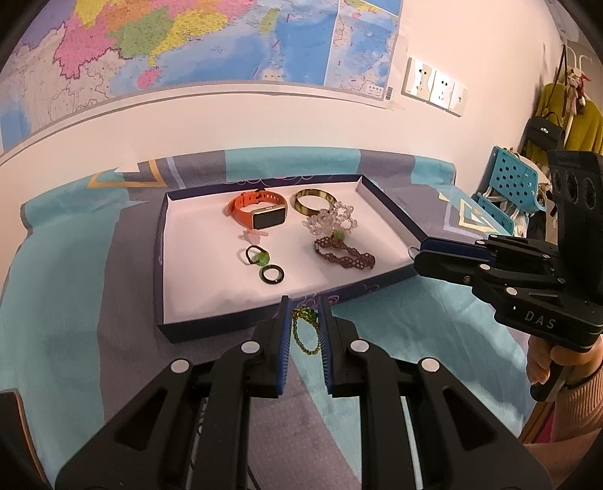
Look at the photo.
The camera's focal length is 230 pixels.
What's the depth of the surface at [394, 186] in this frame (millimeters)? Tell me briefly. Close to 408 mm.
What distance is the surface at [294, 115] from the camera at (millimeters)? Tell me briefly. The surface at [294, 115] sits about 344 mm away.
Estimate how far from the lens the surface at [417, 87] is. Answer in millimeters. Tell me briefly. Close to 366 mm.
